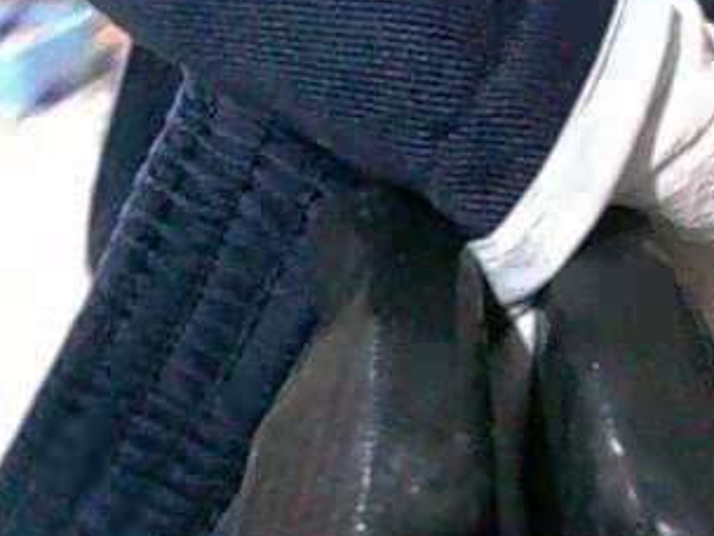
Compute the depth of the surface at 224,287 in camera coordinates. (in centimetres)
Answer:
10.2 centimeters
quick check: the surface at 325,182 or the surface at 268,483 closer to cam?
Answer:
the surface at 268,483
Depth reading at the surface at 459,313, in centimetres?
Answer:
7.2 centimeters
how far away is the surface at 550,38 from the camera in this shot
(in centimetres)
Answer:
8.0 centimeters
